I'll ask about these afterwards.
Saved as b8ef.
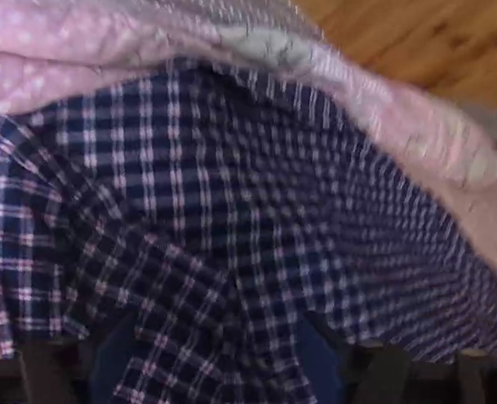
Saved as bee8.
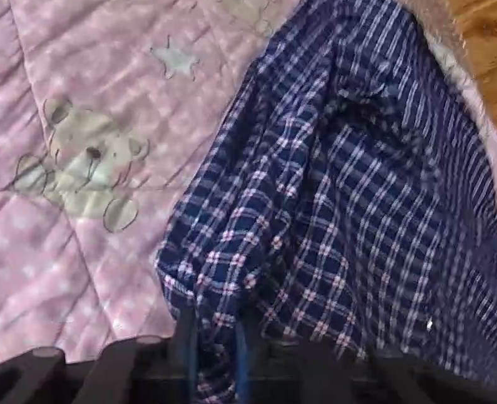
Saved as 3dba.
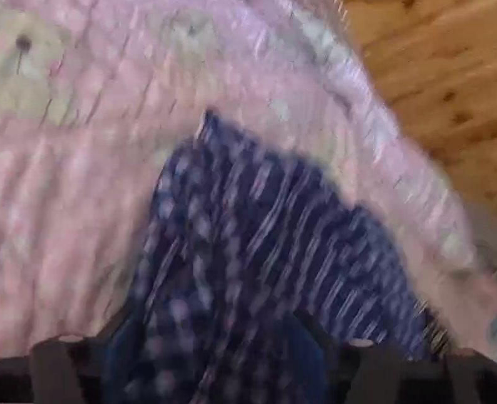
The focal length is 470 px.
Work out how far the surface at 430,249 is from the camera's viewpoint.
Roughly 59.4 centimeters from the viewpoint.
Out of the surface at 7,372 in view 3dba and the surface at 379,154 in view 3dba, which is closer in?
The surface at 7,372 in view 3dba is in front.
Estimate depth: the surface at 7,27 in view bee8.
About 17.7 centimeters.
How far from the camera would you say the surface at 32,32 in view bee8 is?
Approximately 18.6 centimeters.
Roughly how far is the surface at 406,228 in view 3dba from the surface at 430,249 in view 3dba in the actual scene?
Roughly 10.1 centimeters in a straight line.
